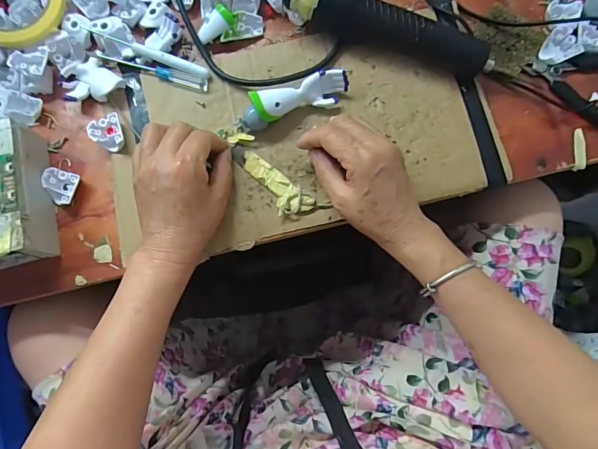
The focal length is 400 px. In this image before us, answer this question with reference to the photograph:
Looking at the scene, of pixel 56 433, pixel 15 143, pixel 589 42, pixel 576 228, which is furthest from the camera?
pixel 576 228

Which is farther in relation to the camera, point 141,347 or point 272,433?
point 272,433

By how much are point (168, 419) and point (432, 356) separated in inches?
11.13

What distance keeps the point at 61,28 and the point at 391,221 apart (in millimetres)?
377

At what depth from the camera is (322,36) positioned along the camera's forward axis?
0.396 meters

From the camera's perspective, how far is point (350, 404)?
45.5 cm

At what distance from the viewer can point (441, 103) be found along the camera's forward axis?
0.382m

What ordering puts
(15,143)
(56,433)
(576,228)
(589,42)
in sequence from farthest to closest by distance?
(576,228), (589,42), (15,143), (56,433)

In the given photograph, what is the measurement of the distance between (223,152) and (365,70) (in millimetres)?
161

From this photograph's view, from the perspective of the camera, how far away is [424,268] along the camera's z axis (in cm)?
32.4

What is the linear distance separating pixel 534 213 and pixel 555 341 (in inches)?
6.19

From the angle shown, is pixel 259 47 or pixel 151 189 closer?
pixel 151 189

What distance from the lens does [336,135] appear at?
0.318 meters

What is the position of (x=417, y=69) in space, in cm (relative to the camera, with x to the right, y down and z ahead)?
(11.5, -15.1, 38.7)

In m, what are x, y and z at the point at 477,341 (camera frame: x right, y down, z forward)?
(0.141, 0.093, 0.317)

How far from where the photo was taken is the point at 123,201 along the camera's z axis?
378mm

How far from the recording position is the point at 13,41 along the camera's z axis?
39.3 cm

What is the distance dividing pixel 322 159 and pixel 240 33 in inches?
6.64

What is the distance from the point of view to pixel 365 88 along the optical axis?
1.273ft

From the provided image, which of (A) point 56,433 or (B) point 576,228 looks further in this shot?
(B) point 576,228

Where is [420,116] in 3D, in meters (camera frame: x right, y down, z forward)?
(0.116, -0.103, 0.382)

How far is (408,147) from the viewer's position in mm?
377

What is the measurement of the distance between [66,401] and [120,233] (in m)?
0.152
